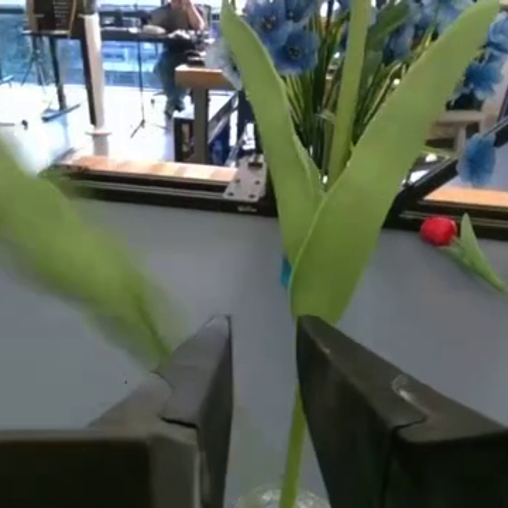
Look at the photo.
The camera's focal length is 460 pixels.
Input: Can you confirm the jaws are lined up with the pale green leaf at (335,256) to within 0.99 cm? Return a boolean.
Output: false
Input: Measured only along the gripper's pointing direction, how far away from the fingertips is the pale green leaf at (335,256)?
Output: ~1.8 cm
